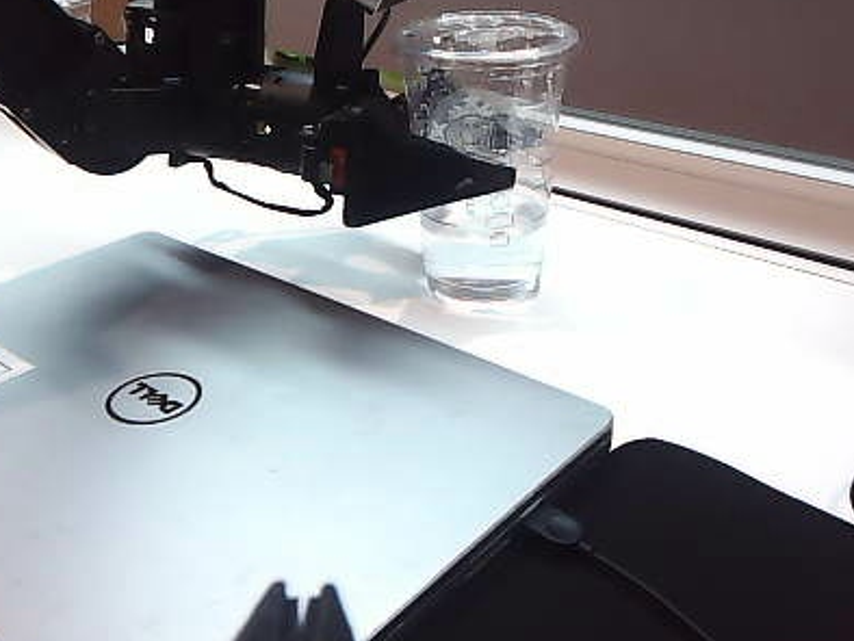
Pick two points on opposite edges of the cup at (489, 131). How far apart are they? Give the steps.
Actual size ≈ 15.4 cm
Opposite edges: (489, 11), (489, 302)
Size in pixels = 302 - 11 = 291 px
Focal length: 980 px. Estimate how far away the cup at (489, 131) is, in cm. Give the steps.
Distance = focal length * actual size / size in pixels = 980 * 15.4 / 291 = 51.9 cm
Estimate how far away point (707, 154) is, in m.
0.755
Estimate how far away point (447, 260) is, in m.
0.526
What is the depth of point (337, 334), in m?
0.470
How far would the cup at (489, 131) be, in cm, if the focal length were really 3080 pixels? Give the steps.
Distance = focal length * actual size / size in pixels = 3080 * 15.4 / 291 = 163.0 cm
